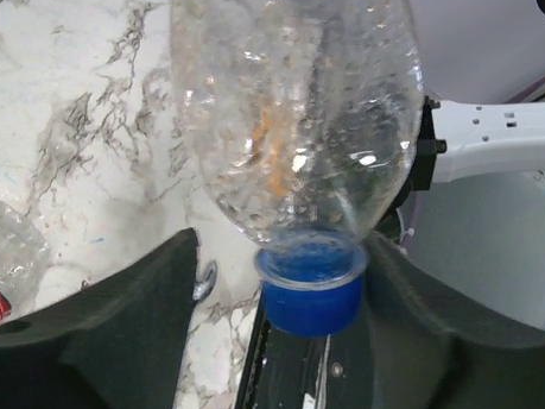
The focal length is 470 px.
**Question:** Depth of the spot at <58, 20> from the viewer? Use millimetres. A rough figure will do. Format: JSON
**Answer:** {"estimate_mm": 422}

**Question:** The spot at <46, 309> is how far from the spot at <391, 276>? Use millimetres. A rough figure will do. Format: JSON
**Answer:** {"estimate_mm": 70}

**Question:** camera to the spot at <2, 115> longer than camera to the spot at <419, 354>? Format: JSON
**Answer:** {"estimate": true}

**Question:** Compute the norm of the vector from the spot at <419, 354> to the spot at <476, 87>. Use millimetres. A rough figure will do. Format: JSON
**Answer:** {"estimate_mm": 727}

